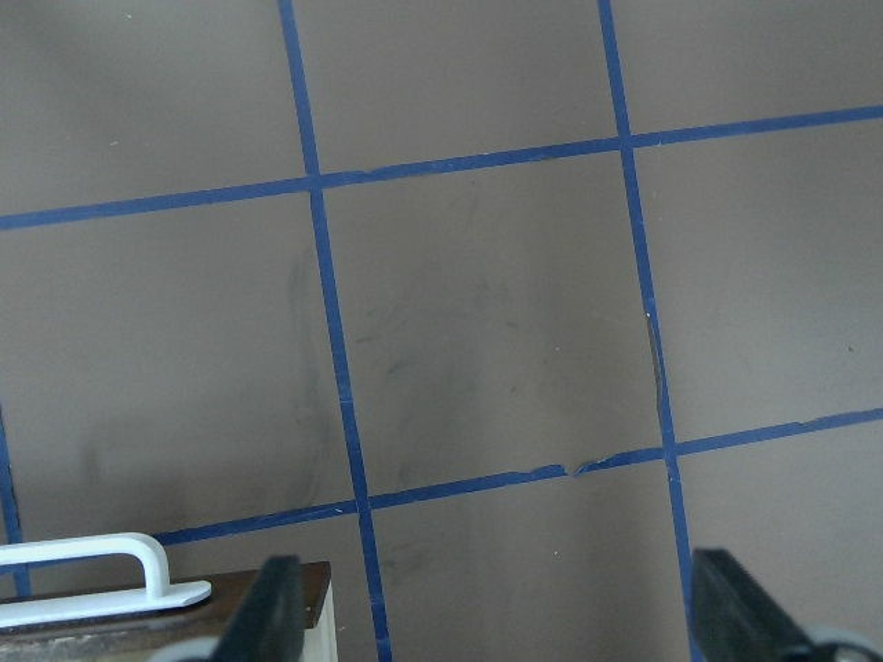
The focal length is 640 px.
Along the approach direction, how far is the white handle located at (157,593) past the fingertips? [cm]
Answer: 14.3 centimeters.
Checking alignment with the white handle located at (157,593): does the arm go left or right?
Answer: Left, as far as I can tell.
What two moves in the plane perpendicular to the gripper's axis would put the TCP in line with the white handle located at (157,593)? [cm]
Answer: It's 15.1 centimeters to the left and 8.2 centimeters down in the gripper's frame.
